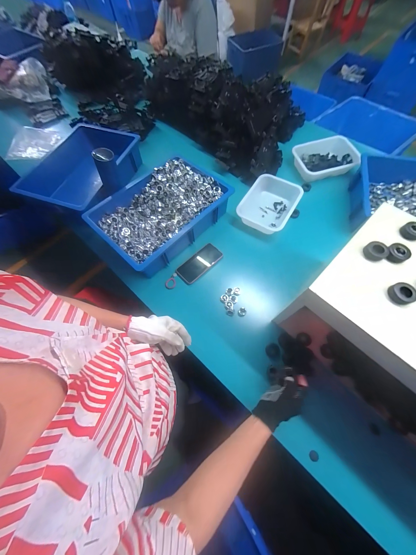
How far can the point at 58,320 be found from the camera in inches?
10.06

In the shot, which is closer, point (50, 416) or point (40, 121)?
point (50, 416)

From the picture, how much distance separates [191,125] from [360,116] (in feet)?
4.721

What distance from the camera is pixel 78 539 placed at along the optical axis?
15.2 centimetres

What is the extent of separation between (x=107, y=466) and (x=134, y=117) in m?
1.316

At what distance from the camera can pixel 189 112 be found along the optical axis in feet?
3.080

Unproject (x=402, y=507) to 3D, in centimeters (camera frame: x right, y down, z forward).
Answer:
(43.5, 51.5, 42.8)

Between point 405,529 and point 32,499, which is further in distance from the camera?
point 405,529

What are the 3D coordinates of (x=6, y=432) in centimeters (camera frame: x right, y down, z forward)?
(-16.3, 12.5, 15.5)

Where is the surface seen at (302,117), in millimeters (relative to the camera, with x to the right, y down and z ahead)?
(510, -864, 1030)

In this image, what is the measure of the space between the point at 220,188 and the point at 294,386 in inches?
26.59

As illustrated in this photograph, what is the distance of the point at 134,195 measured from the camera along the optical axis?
2.499 feet

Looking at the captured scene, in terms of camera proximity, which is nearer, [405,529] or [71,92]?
[405,529]

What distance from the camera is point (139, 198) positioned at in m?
0.768

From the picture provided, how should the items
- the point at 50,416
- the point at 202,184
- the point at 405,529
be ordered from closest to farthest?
the point at 50,416 → the point at 405,529 → the point at 202,184

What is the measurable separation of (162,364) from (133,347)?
0.103m

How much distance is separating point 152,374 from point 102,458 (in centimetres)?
16.8

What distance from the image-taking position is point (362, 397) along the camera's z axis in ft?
1.647

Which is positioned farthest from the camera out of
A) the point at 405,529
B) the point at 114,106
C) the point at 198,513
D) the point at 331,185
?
the point at 114,106

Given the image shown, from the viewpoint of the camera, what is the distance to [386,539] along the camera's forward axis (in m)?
0.402

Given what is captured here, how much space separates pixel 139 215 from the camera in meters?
0.760

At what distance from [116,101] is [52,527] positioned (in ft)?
5.206

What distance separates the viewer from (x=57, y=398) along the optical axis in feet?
0.611
